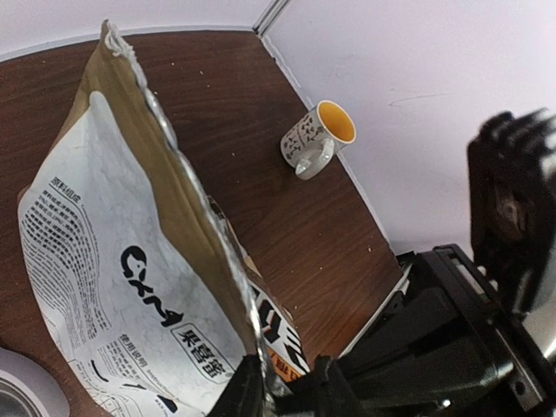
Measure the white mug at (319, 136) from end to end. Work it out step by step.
Real span ≈ 13.9 cm
Edges: (289, 164), (346, 113)
Apparent span = √((346 - 289)² + (164 - 113)²) = 76 px
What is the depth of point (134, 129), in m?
0.098
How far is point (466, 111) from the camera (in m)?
0.468
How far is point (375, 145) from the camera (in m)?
0.622
